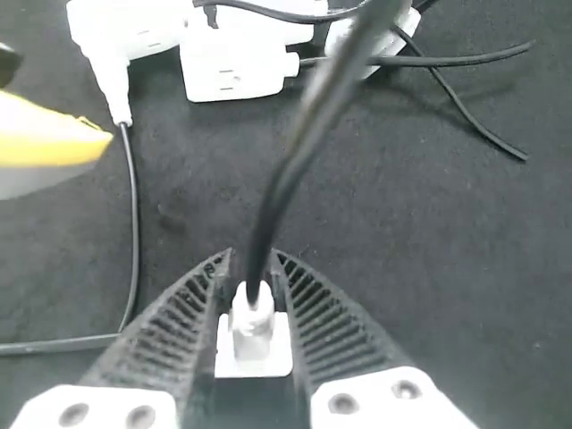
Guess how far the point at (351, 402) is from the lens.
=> Approximately 73 millimetres
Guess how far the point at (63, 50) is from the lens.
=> Approximately 209 millimetres
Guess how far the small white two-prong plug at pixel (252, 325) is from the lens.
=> Approximately 113 millimetres
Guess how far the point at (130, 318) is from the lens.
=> Approximately 167 millimetres
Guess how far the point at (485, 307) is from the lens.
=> Approximately 182 millimetres
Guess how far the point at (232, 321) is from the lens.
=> Approximately 115 millimetres
